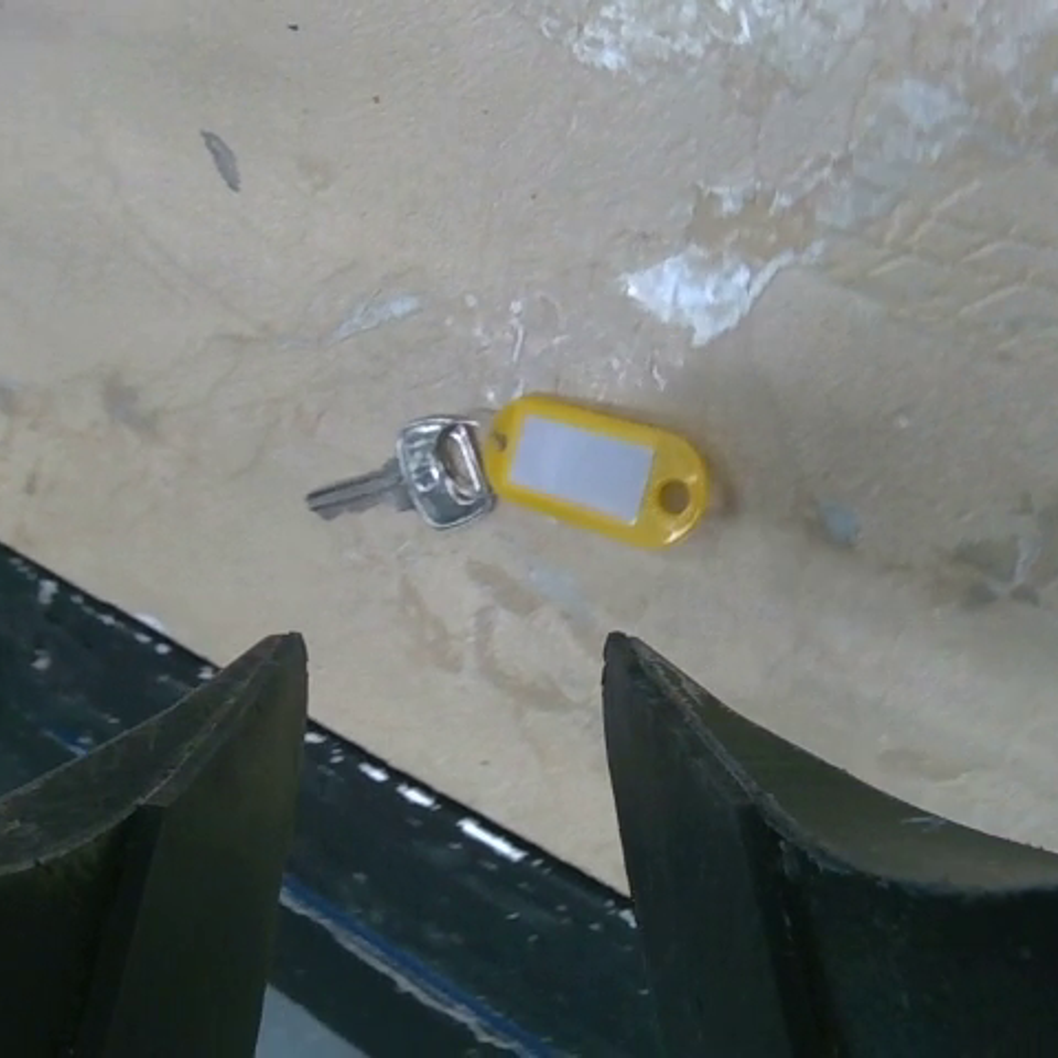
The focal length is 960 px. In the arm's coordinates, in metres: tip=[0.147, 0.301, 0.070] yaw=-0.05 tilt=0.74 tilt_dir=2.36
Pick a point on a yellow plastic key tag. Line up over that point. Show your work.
Yellow plastic key tag: at (594, 468)
Spot straight below the gripper: (619, 585)
Offset right in the image ≈ -0.003 m
Offset up in the image ≈ 0.026 m
Image right, in the arm's axes = (cos(yaw), sin(yaw)) = (cos(-0.05), sin(-0.05)) = (0.999, -0.050)
Image up, in the arm's axes = (-sin(yaw), cos(yaw)) = (0.050, 0.999)
Move = offset right · image right + offset up · image up = -0.003 · (0.999, -0.050) + 0.026 · (0.050, 0.999) = (-0.002, 0.026) m
Target = tip + move = (0.147, 0.301) + (-0.002, 0.026) = (0.145, 0.327) m
Length of the move = √((-0.002)² + 0.026²) = 0.026 m
Lined up before the move (within 0.02 m)? 0.026 ≥ 0.02, so no
